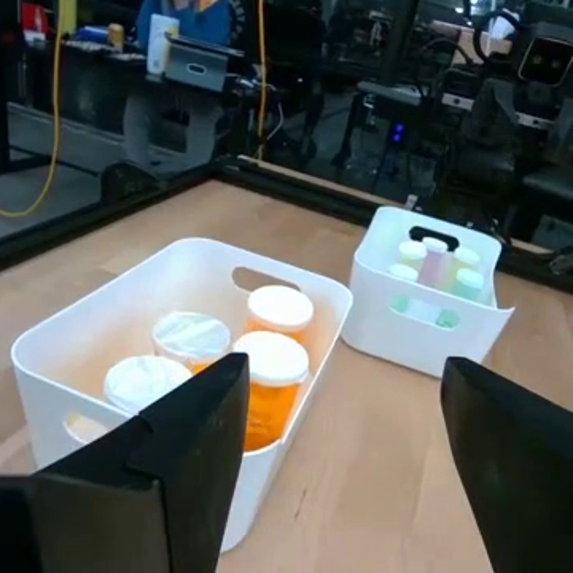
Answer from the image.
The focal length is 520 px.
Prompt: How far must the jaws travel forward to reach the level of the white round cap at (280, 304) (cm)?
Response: 24.0

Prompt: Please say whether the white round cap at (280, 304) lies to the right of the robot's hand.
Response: no

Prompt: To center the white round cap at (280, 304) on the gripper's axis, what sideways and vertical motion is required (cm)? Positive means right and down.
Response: -2.5, 7.6

